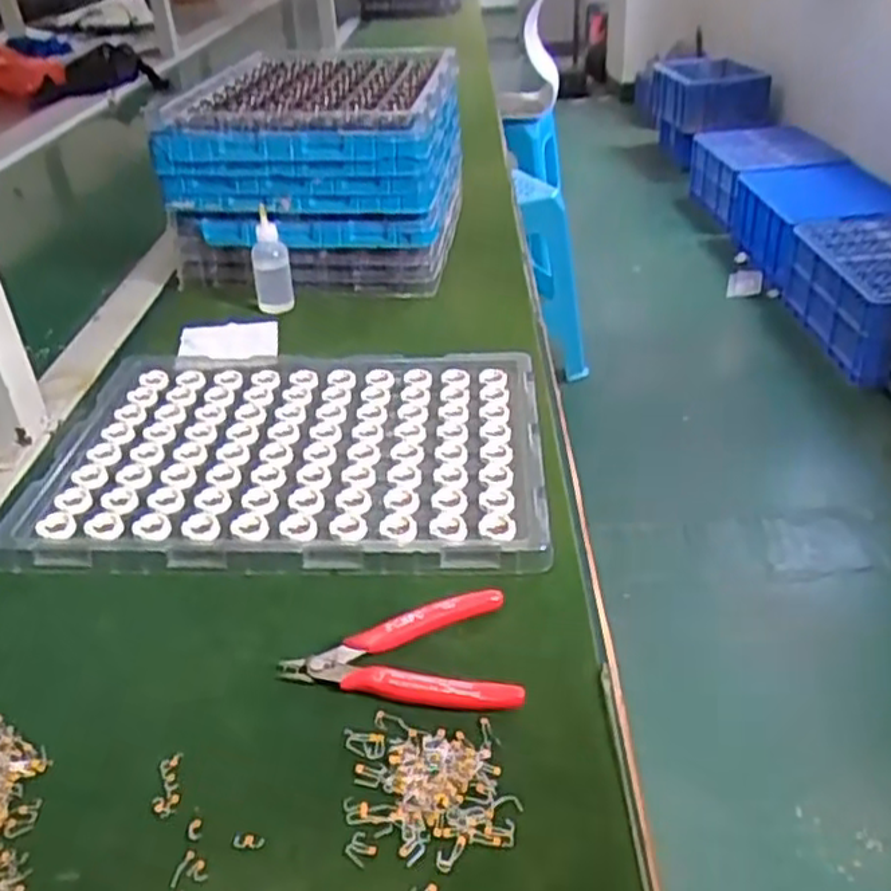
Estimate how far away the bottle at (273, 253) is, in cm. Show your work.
Edge pixels: (262, 204), (278, 315)
Physical size ≈ 11.1 cm
Size in the image = √((278 - 262)² + (315 - 204)²) = 112 px
Focal length ≈ 850 px
Distance = focal length × physical size / size in the image = 850 × 11.1 / 112 = 84.2 cm
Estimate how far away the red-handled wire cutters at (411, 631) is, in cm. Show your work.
Edge pixels: (279, 663), (525, 694)
Physical size ≈ 13.1 cm
Size in the image = √((525 - 279)² + (694 - 663)²) = 248 px
Distance = focal length × physical size / size in the image = 850 × 13.1 / 248 = 44.9 cm
